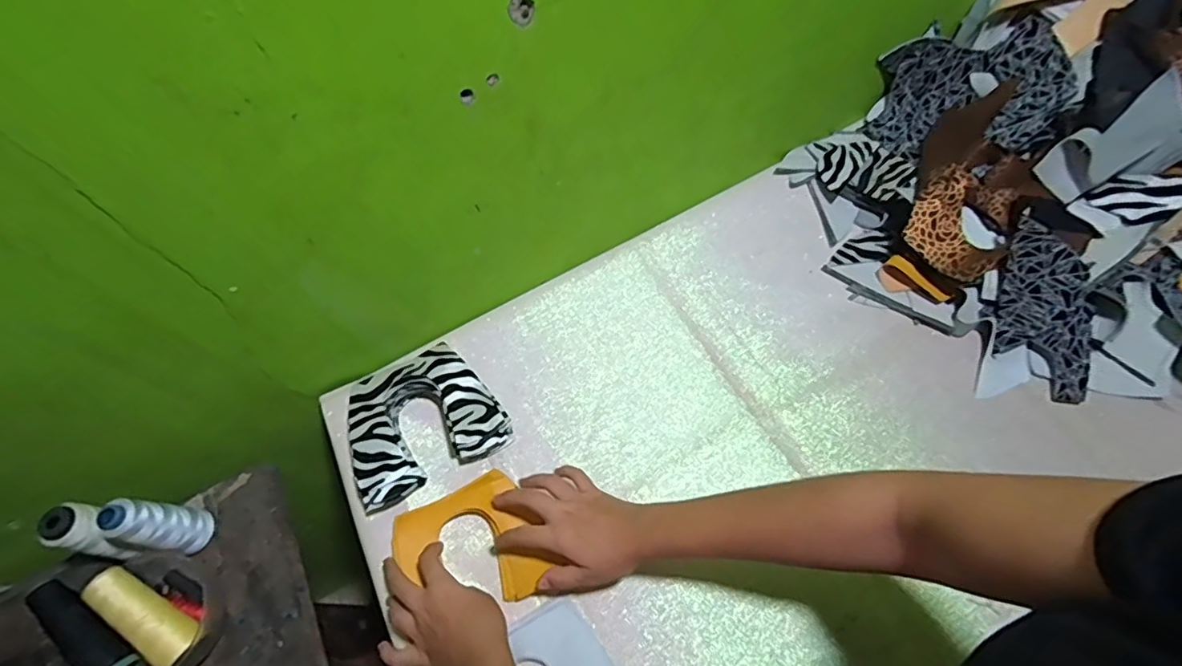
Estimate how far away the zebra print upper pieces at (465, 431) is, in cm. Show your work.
Edges: (357, 495), (509, 415)
True span: about 18.7 cm
Span in pixels = sqrt((509 - 357)^2 + (495 - 415)^2) = 172 px
Focal length: about 550 px
Distance = focal length * true span / span in pixels = 550 * 18.7 / 172 = 59.8 cm
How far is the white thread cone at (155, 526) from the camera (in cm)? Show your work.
Edges: (96, 516), (213, 534)
True span: about 11.9 cm
Span in pixels = sqrt((213 - 96)^2 + (534 - 516)^2) = 118 px
Distance = focal length * true span / span in pixels = 550 * 11.9 / 118 = 55.5 cm
